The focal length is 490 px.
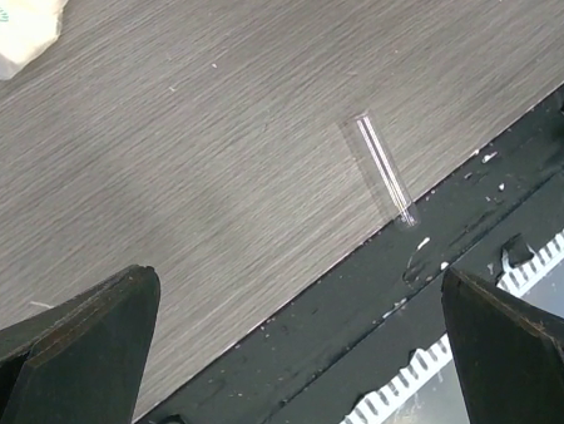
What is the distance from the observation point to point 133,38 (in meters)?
0.343

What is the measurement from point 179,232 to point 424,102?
8.57 inches

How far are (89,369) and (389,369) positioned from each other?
32.7cm

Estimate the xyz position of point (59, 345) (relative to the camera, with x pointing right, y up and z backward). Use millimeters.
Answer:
(-40, -24, -90)

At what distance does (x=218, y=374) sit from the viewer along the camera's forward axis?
1.183 ft

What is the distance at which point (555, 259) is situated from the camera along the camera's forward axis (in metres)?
0.426

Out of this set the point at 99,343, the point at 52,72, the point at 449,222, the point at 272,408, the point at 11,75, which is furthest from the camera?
the point at 449,222

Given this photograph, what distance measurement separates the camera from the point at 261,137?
14.34 inches

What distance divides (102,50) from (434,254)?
291 mm

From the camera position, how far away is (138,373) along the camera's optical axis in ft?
0.434

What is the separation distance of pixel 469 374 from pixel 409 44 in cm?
32.4

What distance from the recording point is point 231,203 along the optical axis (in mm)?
360

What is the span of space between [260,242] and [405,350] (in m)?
0.149

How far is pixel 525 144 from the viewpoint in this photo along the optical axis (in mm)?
417

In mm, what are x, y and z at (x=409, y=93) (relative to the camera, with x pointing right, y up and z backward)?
(102, 95, -390)

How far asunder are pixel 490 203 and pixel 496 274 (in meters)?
0.061

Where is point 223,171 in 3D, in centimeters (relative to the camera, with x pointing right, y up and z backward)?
(-4.2, 2.9, -35.8)

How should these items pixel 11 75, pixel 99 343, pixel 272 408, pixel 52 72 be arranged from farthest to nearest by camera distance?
pixel 272 408 → pixel 52 72 → pixel 11 75 → pixel 99 343

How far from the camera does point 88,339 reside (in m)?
0.101

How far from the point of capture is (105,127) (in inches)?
13.38

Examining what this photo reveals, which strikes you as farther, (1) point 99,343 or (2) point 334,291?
(2) point 334,291

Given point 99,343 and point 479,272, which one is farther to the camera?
point 479,272

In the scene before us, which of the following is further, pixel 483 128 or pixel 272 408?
pixel 483 128
